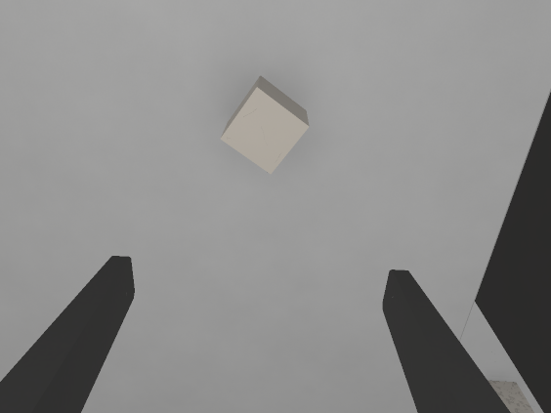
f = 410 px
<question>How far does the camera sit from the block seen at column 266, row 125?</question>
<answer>229 millimeters.</answer>
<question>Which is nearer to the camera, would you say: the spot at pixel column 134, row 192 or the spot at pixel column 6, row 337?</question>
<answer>The spot at pixel column 134, row 192.</answer>
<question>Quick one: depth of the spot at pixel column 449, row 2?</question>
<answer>233 millimeters.</answer>
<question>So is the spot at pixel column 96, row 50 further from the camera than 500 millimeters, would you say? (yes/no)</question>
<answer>No.</answer>
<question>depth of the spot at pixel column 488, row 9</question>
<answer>234 millimeters.</answer>
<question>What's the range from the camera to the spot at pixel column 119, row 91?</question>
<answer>257 millimeters.</answer>
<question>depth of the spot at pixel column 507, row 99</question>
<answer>256 millimeters.</answer>
